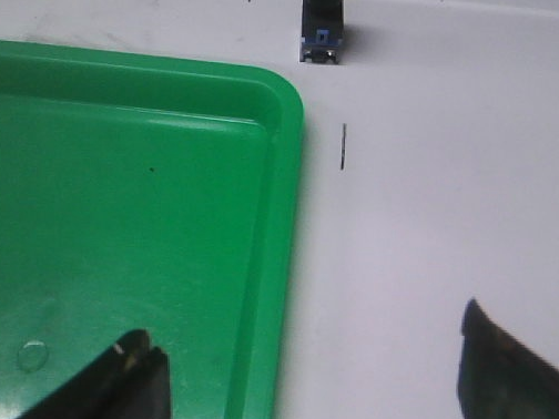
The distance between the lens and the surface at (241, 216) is 34.1 cm.
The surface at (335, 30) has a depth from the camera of 38.1 cm.
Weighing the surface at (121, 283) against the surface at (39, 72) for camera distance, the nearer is the surface at (121, 283).
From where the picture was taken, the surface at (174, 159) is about 36.0 cm away.
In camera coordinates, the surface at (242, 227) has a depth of 33.7 cm.
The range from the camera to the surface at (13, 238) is 32.9 cm.
